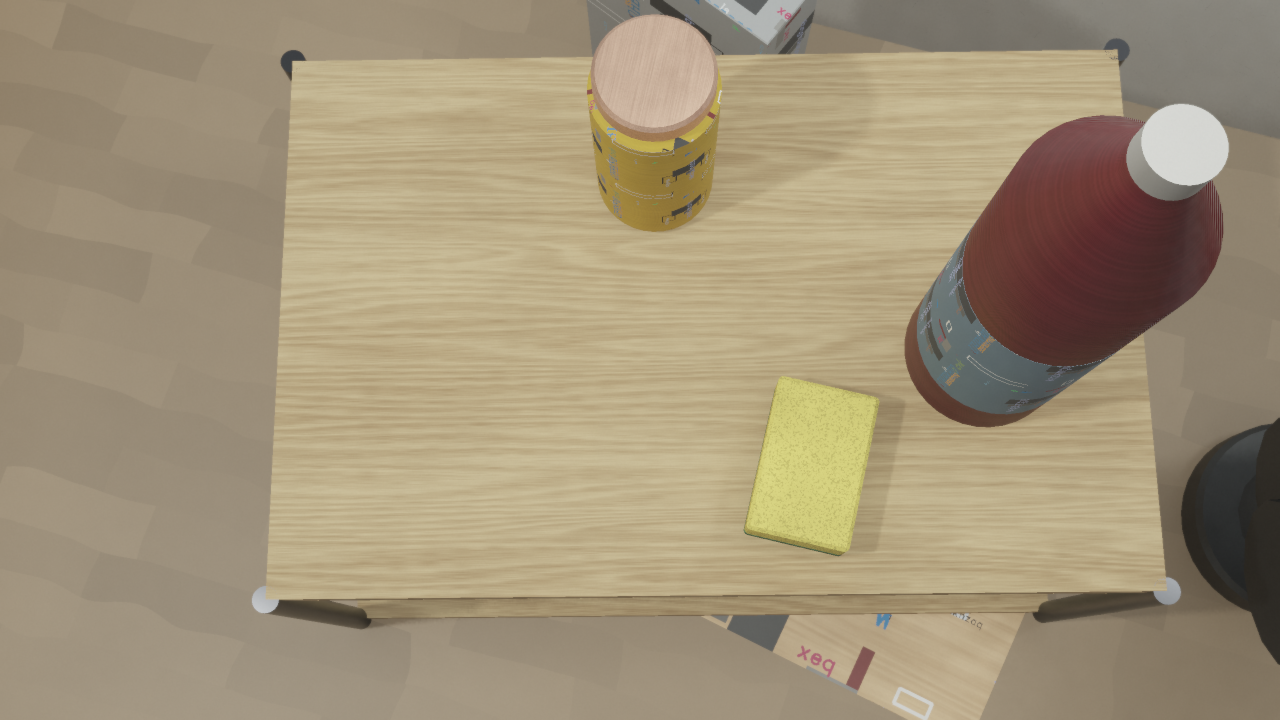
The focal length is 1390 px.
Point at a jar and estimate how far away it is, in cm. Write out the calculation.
Position in the image: (654, 121)
Opposite edges: (590, 123), (718, 123)
Apparent size = 718 - 590 = 128 px
Real size ~ 6.3 cm
Distance = focal length * real size / apparent size = 1390 * 6.3 / 128 = 68.4 cm
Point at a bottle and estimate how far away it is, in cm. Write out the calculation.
Position in the image: (1070, 262)
Opposite edges: (1009, 174), (1129, 341)
Apparent size = sqrt((1129 - 1009)**2 + (341 - 174)**2) = 206 px
Real size ~ 8.5 cm
Distance = focal length * real size / apparent size = 1390 * 8.5 / 206 = 57.4 cm
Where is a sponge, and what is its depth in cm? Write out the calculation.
Position in the image: (812, 466)
Opposite edges: (795, 545), (830, 387)
Apparent size = sqrt((830 - 795)**2 + (545 - 387)**2) = 162 px
Real size ~ 8.7 cm
Distance = focal length * real size / apparent size = 1390 * 8.7 / 162 = 74.6 cm
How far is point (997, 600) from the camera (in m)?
0.99
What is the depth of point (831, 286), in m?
0.80
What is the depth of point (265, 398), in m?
1.04
